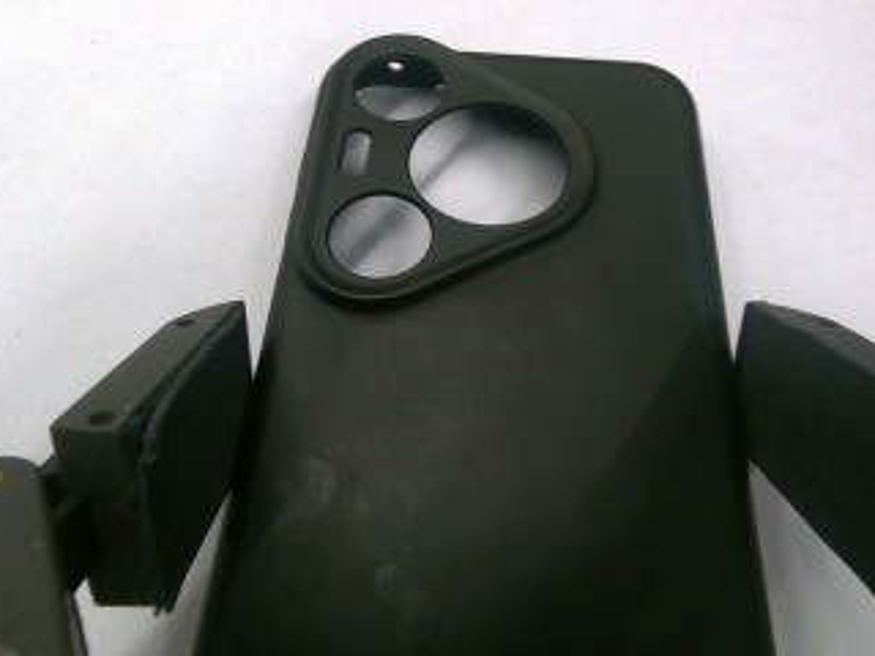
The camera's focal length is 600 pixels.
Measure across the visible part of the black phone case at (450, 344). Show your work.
True size ≈ 7.1 cm
Edge pixels: (265, 344), (727, 346)
Size in pixels = sqrt((727 - 265)^2 + (346 - 344)^2) = 462 px
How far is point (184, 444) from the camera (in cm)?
6.9
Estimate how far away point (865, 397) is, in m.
0.07
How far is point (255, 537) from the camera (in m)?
0.08
